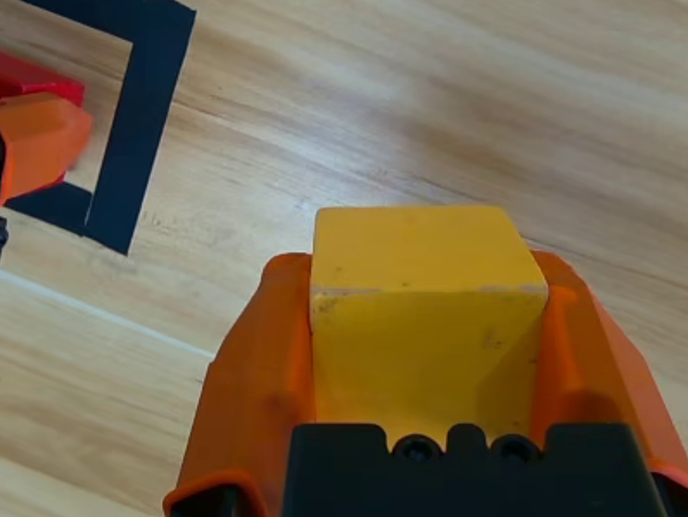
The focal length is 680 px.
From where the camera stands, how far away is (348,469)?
7.8cm

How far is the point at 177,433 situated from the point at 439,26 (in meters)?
0.205

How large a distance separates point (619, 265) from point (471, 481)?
20.2 cm

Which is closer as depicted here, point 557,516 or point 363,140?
point 557,516

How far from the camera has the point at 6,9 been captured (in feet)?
0.854

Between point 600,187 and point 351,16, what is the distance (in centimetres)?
11.1

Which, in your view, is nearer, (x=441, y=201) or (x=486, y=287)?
(x=486, y=287)

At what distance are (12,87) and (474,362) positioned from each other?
0.594 ft

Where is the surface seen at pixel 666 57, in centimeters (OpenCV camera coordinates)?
(11.3, -7.0, 22.8)

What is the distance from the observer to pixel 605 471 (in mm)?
75

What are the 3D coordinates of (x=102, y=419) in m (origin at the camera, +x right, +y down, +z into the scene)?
(-0.107, 0.071, 0.310)

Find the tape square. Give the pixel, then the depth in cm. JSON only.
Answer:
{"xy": [149, 95], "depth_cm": 26.2}

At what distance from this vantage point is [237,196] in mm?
269

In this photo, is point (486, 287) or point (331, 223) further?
point (331, 223)

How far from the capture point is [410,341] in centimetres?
12.5

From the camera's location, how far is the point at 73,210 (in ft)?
0.923

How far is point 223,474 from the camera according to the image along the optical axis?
91 mm

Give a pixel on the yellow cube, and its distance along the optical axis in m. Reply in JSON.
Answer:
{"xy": [424, 312], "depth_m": 0.122}

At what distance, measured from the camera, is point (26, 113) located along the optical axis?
211mm
